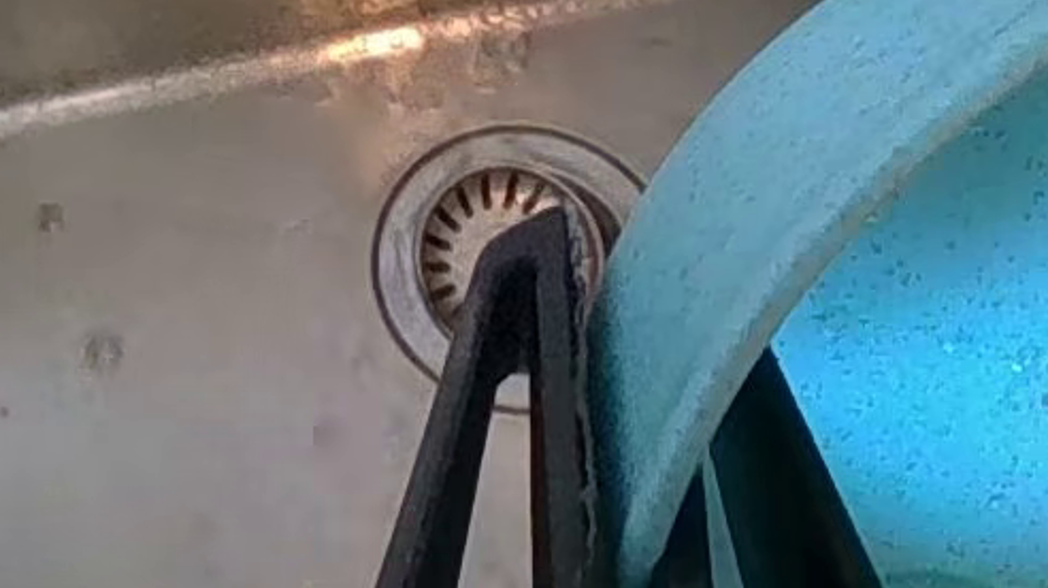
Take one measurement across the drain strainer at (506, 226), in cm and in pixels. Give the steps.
Real size ~ 10.2 cm
Edge pixels: (376, 293), (625, 166)
Apparent size = sqrt((625 - 376)**2 + (293 - 166)**2) = 280 px
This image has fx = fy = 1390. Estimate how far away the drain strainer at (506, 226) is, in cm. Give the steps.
Distance = focal length * real size / apparent size = 1390 * 10.2 / 280 = 50.6 cm
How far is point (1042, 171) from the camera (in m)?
0.145
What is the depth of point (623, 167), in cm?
50.4
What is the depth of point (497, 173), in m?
0.498
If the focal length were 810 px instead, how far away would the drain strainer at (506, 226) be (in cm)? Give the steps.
Distance = focal length * real size / apparent size = 810 * 10.2 / 280 = 29.5 cm
